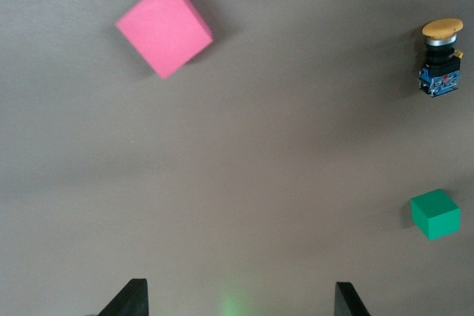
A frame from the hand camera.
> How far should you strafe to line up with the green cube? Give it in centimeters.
26.8 cm right
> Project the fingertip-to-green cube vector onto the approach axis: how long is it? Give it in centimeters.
about 30.6 cm
